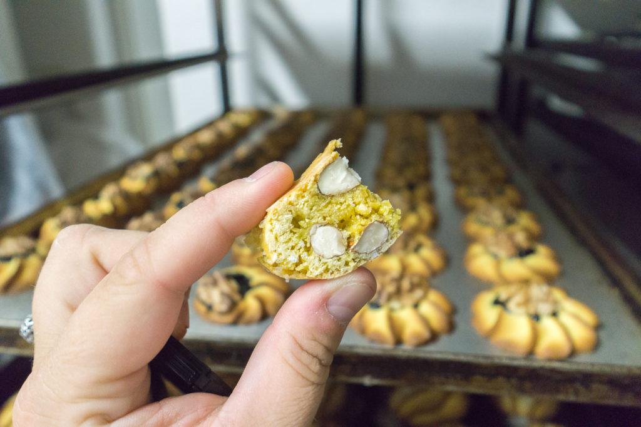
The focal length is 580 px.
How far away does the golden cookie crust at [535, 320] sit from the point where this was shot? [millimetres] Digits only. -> 285
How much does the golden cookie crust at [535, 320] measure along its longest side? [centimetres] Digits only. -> 6.3
